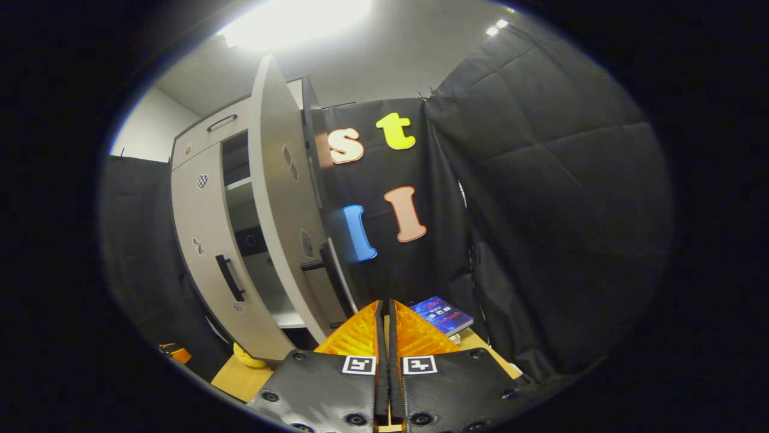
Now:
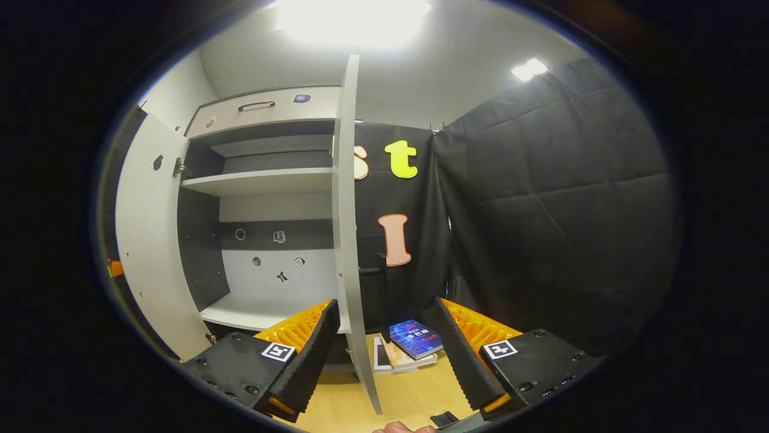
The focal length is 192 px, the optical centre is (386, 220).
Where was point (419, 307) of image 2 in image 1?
[444, 280]
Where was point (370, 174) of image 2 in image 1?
[366, 153]
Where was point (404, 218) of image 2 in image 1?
[410, 189]
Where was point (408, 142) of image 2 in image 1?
[399, 113]
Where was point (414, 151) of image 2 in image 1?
[408, 121]
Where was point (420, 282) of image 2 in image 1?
[441, 253]
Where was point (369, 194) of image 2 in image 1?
[371, 172]
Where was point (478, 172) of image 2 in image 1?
[476, 129]
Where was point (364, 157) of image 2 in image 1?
[356, 138]
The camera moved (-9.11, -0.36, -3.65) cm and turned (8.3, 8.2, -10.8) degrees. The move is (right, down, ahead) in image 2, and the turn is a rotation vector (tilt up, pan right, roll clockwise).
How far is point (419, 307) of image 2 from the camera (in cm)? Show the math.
In image 1: (444, 280)
Lens distortion: too large to triangulate
Depth by eye ≈ 105.9 cm
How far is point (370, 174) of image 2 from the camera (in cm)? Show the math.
In image 1: (366, 153)
Lens distortion: too large to triangulate
Depth by eye ≈ 103.2 cm
